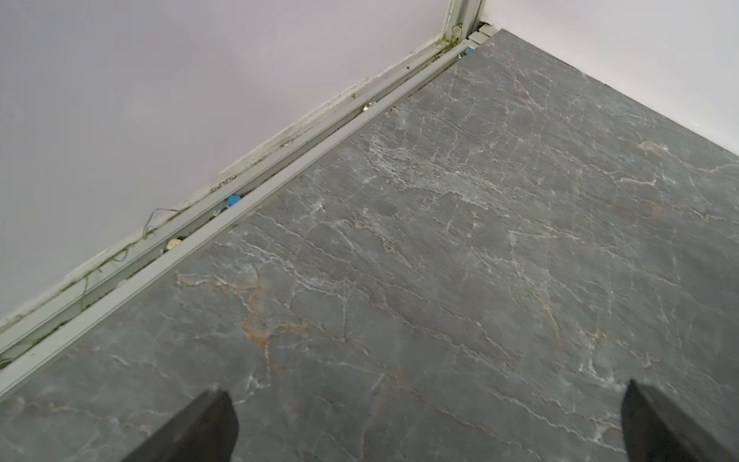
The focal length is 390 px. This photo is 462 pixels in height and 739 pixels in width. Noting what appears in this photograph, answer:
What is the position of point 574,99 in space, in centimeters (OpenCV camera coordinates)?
(21.4, -12.7, 37.5)

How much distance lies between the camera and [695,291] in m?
0.253

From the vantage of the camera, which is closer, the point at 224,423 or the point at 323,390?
the point at 224,423

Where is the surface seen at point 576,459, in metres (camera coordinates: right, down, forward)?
(0.101, 0.102, 0.189)

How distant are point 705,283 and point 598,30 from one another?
0.287 m

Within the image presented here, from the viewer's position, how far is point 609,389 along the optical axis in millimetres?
210

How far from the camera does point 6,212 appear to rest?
0.217 m

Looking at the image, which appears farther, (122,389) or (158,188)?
(158,188)

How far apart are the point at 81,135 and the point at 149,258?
3.47 inches

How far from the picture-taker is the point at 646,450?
8.1cm

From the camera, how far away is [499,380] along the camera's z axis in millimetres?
207

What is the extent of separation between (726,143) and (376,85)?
38.6 centimetres

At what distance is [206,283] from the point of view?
22.2 cm

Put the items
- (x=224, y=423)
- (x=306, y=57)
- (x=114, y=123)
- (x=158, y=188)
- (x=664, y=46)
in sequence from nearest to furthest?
(x=224, y=423) → (x=114, y=123) → (x=158, y=188) → (x=306, y=57) → (x=664, y=46)

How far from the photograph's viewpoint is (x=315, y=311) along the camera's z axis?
219 mm

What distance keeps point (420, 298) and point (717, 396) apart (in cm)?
17.9

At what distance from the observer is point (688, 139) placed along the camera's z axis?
36.1cm

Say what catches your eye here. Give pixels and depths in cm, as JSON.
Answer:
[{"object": "counter", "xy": [459, 269], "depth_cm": 24.3}]
